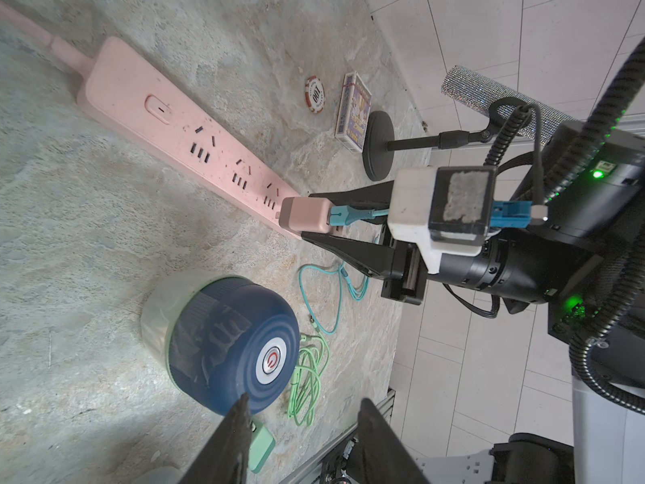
jaw tip to the pink adapter at column 127, row 96 distance:
20.2 cm
